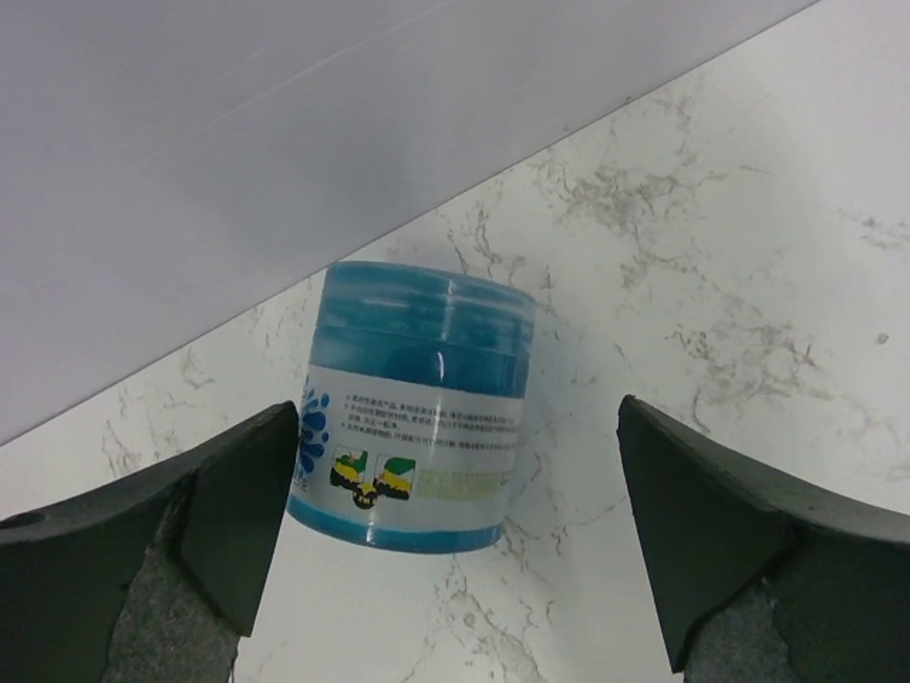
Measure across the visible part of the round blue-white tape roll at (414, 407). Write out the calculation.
True size ≈ 6.5 cm
Edge pixels: (392, 550), (433, 271)
Size in the image = sqrt((433 - 392)^2 + (550 - 271)^2) = 282 px
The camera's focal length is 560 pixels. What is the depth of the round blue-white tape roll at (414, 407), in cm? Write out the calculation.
Depth = focal length * true size / size in the image = 560 * 6.5 / 282 = 12.9 cm
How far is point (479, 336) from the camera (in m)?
0.134
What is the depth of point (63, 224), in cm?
14.6
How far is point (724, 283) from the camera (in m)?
0.175
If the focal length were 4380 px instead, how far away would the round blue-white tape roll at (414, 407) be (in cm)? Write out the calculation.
Depth = focal length * true size / size in the image = 4380 * 6.5 / 282 = 101.0 cm
